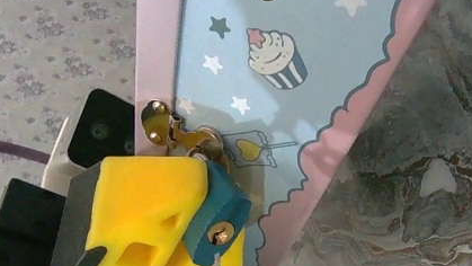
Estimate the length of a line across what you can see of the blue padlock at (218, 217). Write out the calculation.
Real span ~ 1.4 cm
Edge pixels: (197, 210), (243, 225)
Apparent span = sqrt((243 - 197)**2 + (225 - 210)**2) = 48 px
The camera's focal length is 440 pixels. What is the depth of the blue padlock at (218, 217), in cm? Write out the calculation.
Depth = focal length * real span / apparent span = 440 * 1.4 / 48 = 12.8 cm
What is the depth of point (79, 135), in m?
0.21
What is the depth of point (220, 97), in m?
0.13
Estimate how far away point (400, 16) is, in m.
0.09
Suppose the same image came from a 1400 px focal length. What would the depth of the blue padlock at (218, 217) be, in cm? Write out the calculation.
Depth = focal length * real span / apparent span = 1400 * 1.4 / 48 = 40.8 cm
